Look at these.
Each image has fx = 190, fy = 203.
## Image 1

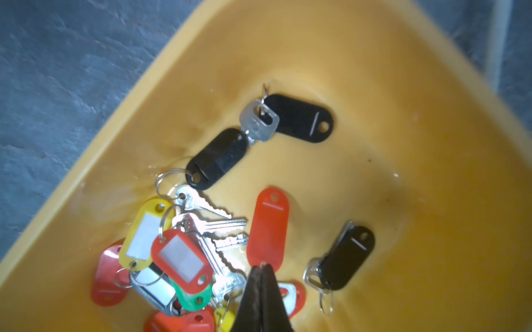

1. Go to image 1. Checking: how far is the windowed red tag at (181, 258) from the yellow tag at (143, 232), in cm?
3.3 cm
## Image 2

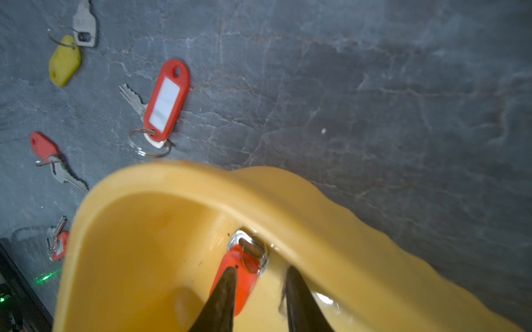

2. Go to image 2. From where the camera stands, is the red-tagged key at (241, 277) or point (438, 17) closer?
Point (438, 17)
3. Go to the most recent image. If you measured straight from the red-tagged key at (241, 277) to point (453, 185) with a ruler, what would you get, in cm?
10.3 cm
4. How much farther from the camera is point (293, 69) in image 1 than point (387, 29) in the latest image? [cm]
4.7 cm
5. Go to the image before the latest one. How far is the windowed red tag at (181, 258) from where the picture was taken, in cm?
12.2 cm
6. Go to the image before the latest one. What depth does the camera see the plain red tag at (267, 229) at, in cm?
11.5 cm
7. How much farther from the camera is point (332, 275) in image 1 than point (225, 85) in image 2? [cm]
2.9 cm
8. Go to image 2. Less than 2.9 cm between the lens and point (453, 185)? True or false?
False
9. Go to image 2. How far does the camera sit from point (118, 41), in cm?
12.6 cm
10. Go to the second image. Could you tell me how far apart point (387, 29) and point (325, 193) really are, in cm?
6.6 cm
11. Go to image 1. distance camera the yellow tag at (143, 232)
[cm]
12.8 cm
